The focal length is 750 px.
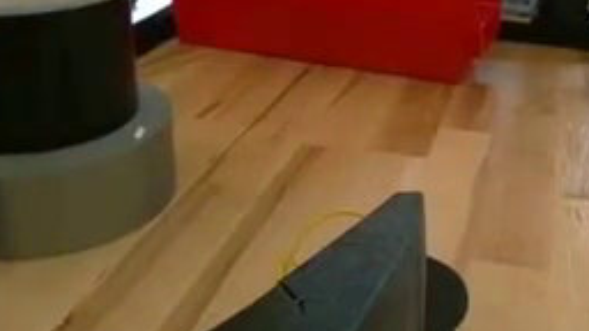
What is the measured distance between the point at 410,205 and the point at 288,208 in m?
0.360

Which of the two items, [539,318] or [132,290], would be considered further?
[132,290]

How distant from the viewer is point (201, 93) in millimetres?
618

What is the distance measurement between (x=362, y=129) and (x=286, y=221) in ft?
0.439

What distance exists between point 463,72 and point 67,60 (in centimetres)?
34.1

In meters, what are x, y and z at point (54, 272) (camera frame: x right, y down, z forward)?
(-0.117, 0.052, 0.411)

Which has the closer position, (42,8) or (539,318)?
(539,318)

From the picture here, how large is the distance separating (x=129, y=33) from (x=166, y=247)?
122 mm

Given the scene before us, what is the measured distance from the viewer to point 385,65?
2.130 ft

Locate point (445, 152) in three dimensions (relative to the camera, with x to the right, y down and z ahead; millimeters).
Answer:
(107, -9, 521)

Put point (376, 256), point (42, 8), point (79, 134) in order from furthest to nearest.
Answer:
point (79, 134) > point (42, 8) > point (376, 256)

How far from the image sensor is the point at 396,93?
0.618m

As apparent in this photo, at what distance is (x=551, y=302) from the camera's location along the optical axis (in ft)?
1.215

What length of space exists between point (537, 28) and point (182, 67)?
0.350m

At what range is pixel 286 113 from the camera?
58.0 centimetres

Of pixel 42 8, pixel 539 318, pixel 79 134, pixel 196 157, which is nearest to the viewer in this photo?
pixel 539 318

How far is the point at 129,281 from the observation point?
402mm

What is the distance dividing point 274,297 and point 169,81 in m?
0.578

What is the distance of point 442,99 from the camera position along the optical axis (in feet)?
1.978

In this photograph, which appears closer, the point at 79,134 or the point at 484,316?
the point at 484,316

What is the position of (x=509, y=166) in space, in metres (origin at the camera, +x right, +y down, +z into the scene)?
(0.148, 0.001, 0.498)

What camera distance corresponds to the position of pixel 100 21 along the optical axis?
408mm

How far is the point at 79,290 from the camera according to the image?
39.6cm
